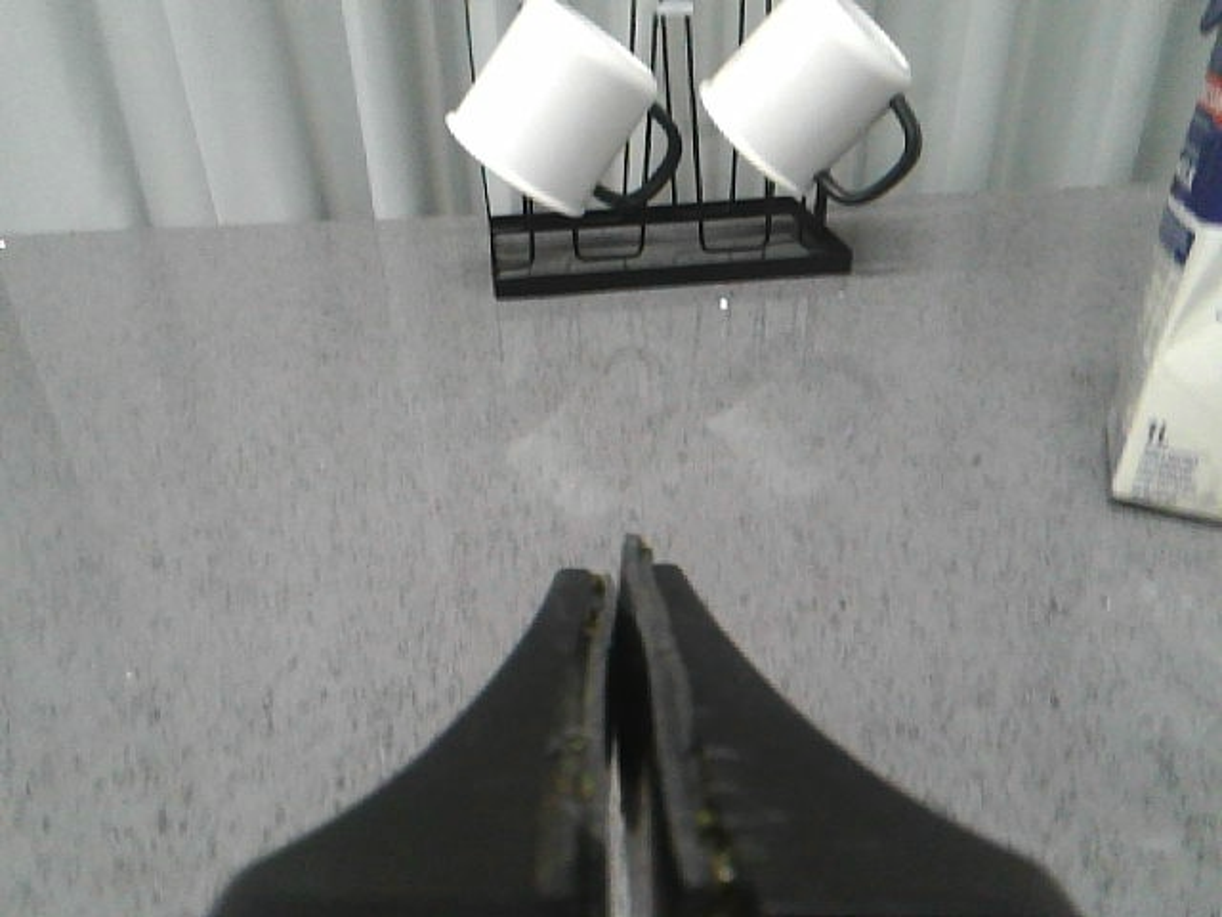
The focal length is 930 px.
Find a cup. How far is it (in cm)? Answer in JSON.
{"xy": [558, 100], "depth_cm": 49.0}
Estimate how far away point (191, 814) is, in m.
0.256
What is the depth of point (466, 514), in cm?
37.5
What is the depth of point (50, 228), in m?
0.732
